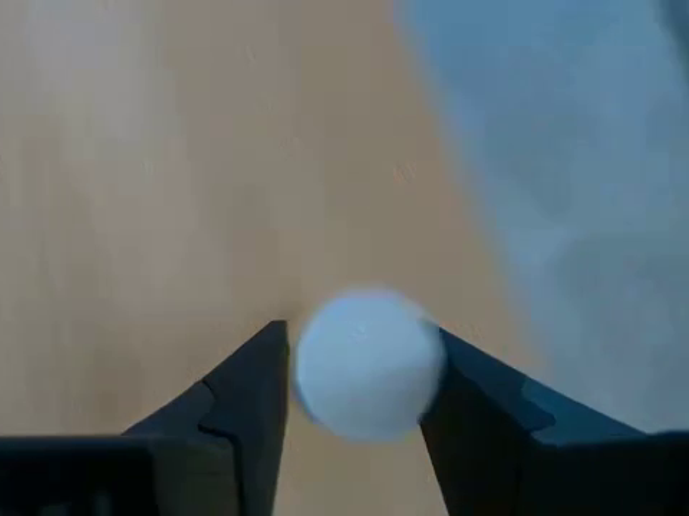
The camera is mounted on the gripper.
- How far is the spot at (467, 462) to the spot at (362, 65)?
A. 190 mm
B. 122 mm
C. 296 mm
D. 78 mm
- B. 122 mm
- Estimate, in the real 3D scene, the distance from the spot at (13, 66) to the spot at (432, 456).
A. 154 mm
B. 383 mm
C. 243 mm
D. 98 mm
- A. 154 mm
- Does the spot at (13, 66) fall at a range of less than 100 mm from the camera?
A. No
B. Yes
- A. No
- Which has the larger distance to the camera, the spot at (95, 314) or the spot at (362, 65)?
A. the spot at (362, 65)
B. the spot at (95, 314)
- A. the spot at (362, 65)
- depth of the spot at (152, 171) relative to the spot at (432, 456), how much more
A. 88 mm
B. 44 mm
C. 22 mm
D. 11 mm
- B. 44 mm
- Tell me the distance between the camera and the spot at (467, 462).
A. 77 mm
B. 47 mm
- A. 77 mm
- Find the distance between the spot at (152, 171) and the spot at (95, 314).
A. 102 mm
B. 68 mm
C. 30 mm
D. 45 mm
- D. 45 mm
- What's the distance from my viewpoint to the spot at (501, 457)?
A. 66 mm
B. 106 mm
- A. 66 mm
